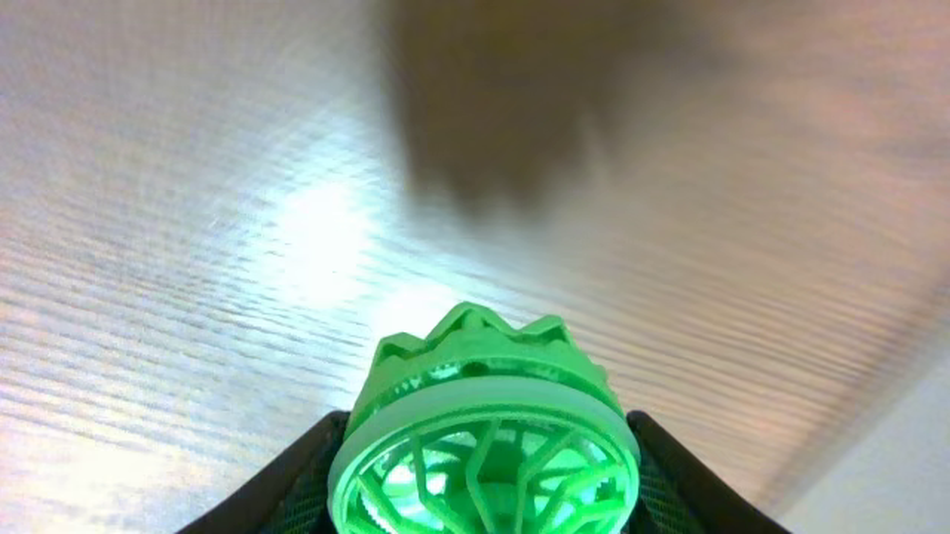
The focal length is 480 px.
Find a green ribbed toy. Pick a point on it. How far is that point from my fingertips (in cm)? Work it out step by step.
Where the fingertips would meet: pixel (473, 438), depth ≈ 9.5 cm
Green ribbed toy: pixel (490, 447), depth ≈ 7.0 cm
Forward = object depth - fingertip depth = 7.0 - 9.5 = -2.5 cm
Right of the fingertips ≈ 0.3 cm
Down from the fingertips ≈ -0.7 cm
Total distance = √(forward² + right² + down²) = √((-2.5)² + 0.3² + (-0.7)²) = 2.6 cm
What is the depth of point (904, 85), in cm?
13.5
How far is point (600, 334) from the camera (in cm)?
16.7
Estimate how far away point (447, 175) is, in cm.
13.8
